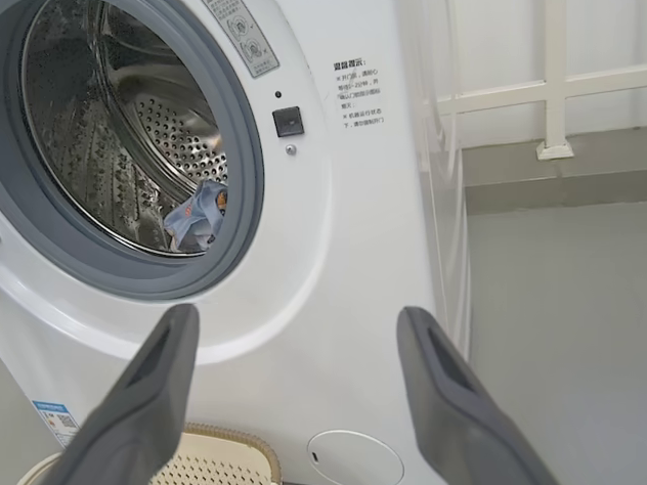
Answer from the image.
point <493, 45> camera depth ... 1.111 meters
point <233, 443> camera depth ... 0.578 meters
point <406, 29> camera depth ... 0.348 meters
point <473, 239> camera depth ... 1.086 meters
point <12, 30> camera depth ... 0.481 meters
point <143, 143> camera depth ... 0.883 meters
